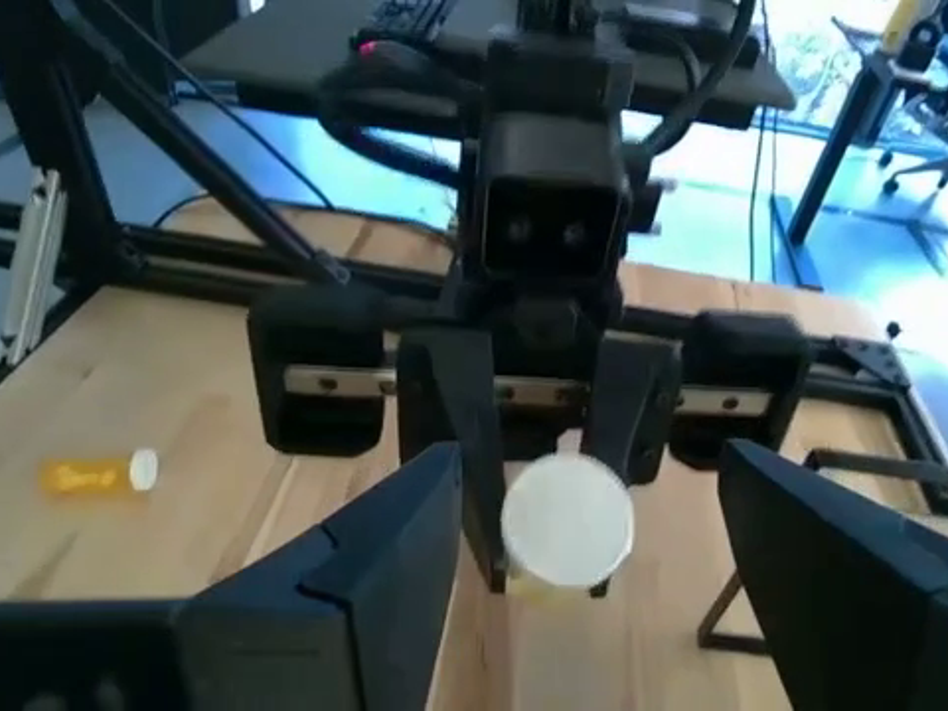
the white cap at [569, 502] distance from lens: 14.2 cm.
breadth of the white cap at [569, 502]: 2.8 cm.
